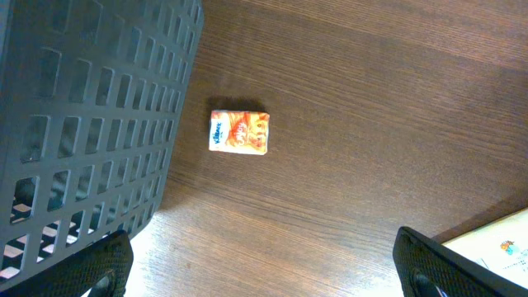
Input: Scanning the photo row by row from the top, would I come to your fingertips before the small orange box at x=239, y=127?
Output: No.
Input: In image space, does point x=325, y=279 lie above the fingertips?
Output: No.
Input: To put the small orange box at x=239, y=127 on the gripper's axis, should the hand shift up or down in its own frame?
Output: Move down.
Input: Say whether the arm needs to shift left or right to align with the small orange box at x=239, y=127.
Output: For the small orange box, it's left.
